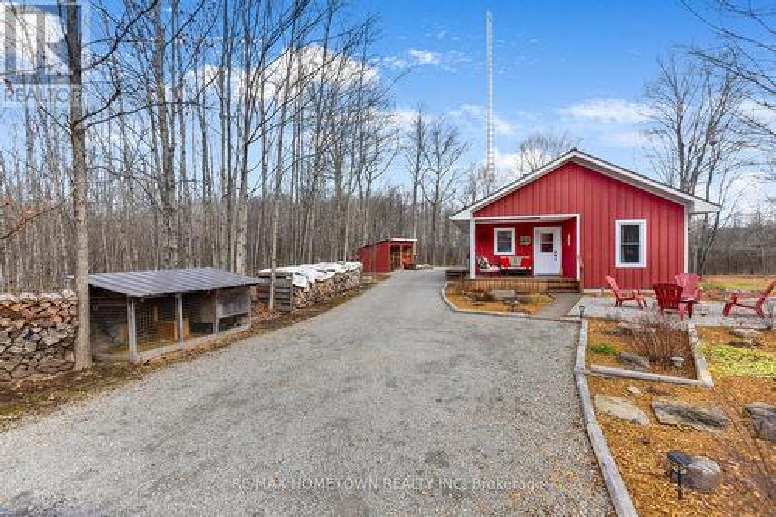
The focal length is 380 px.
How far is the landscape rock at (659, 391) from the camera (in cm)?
487.7
